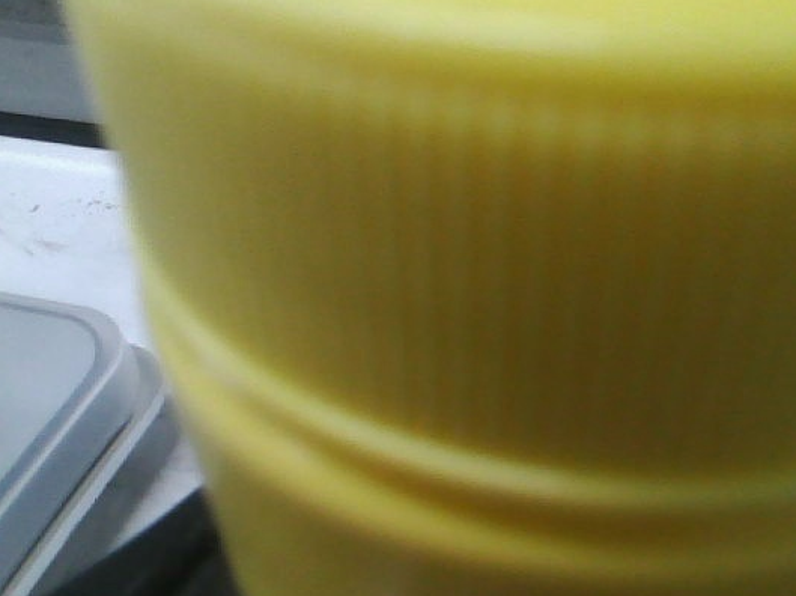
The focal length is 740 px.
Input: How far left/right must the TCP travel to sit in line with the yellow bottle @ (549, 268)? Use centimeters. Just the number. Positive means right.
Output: 0.4
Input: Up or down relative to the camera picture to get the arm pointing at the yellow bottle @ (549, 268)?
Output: up
